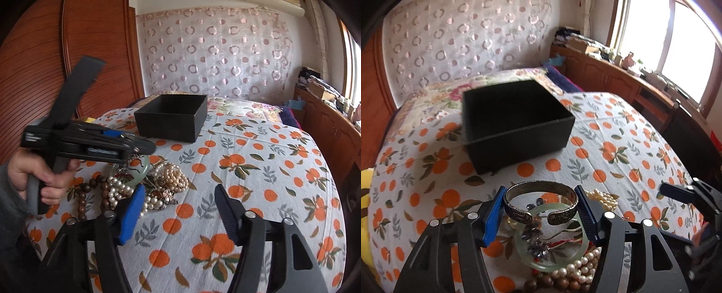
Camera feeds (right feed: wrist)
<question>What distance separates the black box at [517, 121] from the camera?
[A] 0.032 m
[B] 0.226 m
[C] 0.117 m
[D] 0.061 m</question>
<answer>[B] 0.226 m</answer>
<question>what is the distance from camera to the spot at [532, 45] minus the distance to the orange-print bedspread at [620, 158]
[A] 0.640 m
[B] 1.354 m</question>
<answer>[B] 1.354 m</answer>
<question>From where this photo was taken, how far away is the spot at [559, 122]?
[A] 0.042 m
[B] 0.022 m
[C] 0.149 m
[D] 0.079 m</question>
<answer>[C] 0.149 m</answer>
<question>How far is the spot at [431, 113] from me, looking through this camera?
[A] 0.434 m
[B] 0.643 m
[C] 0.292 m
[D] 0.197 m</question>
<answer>[B] 0.643 m</answer>
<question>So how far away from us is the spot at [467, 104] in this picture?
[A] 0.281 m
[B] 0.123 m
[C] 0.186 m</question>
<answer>[C] 0.186 m</answer>
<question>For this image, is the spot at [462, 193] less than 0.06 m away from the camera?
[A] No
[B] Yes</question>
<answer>[A] No</answer>
